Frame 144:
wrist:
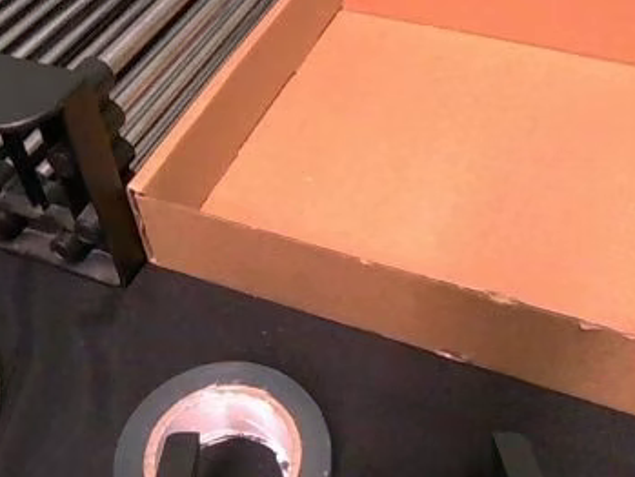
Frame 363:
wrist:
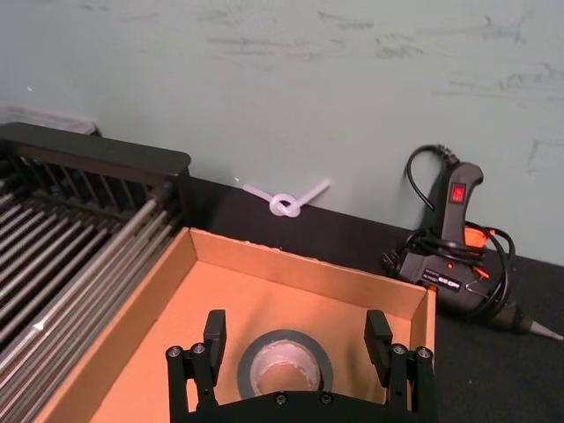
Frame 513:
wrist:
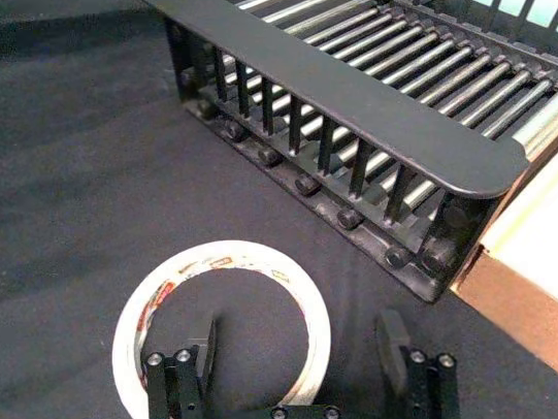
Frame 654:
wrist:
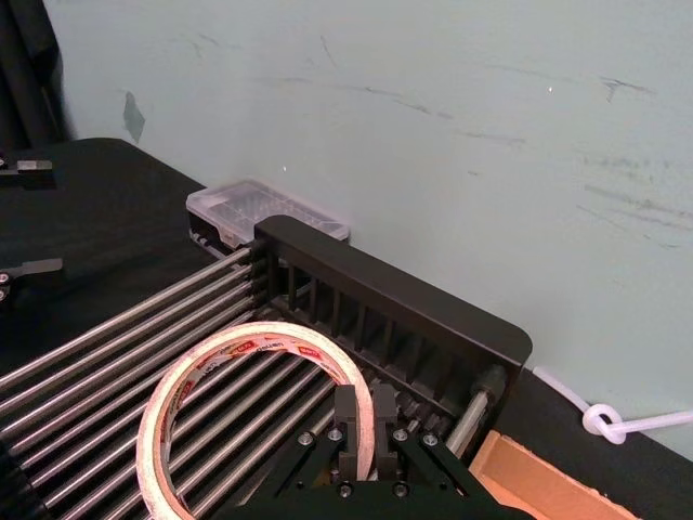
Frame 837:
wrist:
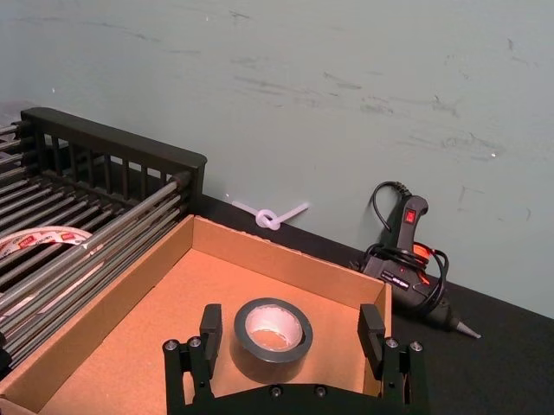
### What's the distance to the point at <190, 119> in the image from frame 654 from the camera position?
552 millimeters

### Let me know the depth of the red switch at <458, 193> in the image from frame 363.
260 millimeters

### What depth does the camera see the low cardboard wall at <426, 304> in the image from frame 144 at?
224 millimeters

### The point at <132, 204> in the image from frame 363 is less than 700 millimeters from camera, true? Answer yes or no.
yes

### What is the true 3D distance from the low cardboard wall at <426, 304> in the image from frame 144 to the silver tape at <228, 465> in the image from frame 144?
78 millimeters

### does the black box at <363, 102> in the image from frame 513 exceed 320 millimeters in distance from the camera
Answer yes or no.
no

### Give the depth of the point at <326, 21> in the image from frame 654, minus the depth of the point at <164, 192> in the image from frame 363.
80 millimeters

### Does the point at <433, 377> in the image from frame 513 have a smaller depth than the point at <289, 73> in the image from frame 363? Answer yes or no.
yes

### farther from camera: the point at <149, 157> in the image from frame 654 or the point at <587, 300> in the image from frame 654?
the point at <149, 157> in the image from frame 654

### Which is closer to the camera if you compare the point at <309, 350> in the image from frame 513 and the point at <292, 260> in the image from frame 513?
the point at <309, 350> in the image from frame 513

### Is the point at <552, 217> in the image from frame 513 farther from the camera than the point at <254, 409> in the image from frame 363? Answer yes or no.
yes

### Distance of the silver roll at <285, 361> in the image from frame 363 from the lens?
243 millimeters

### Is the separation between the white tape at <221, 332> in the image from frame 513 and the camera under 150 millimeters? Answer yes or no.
no

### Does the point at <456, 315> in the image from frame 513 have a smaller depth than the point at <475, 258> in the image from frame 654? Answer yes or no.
yes

